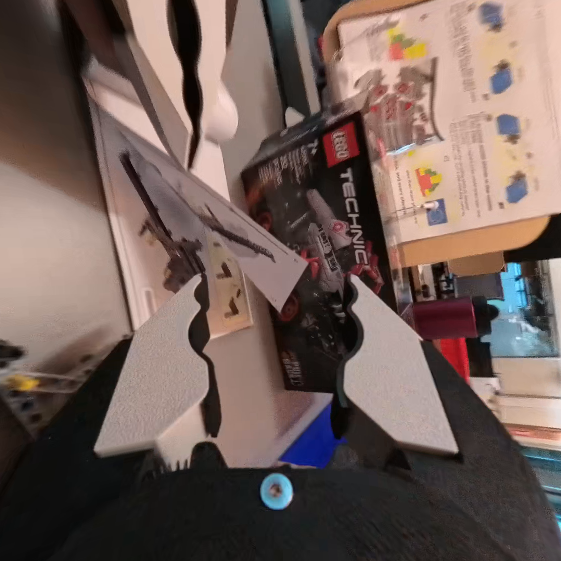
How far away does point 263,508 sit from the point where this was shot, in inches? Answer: 1.8
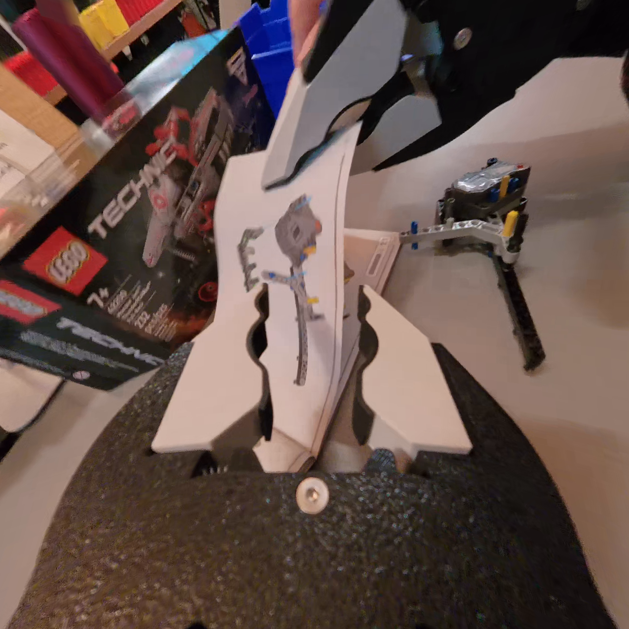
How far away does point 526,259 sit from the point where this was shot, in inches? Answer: 7.7
